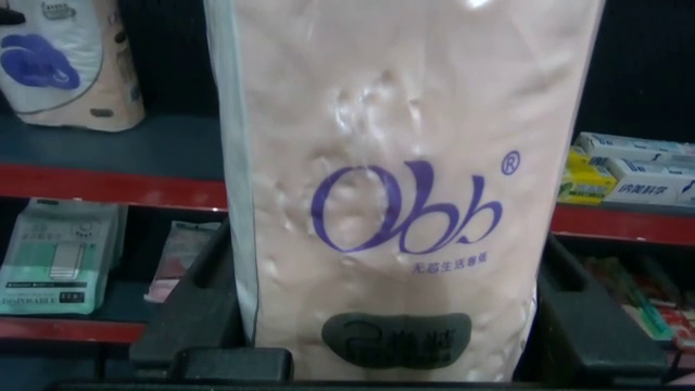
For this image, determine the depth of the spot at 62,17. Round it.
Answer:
about 0.39 m
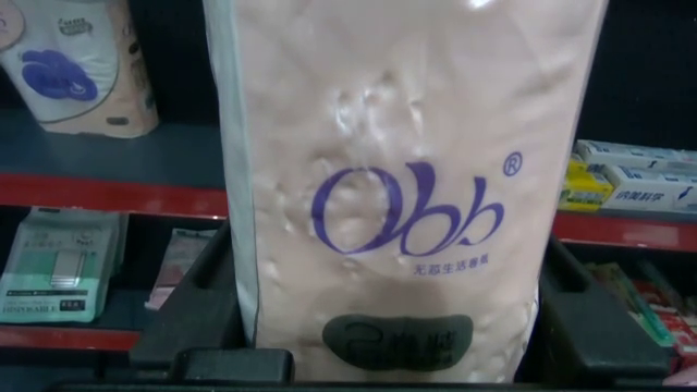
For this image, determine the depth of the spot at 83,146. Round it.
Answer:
about 0.47 m
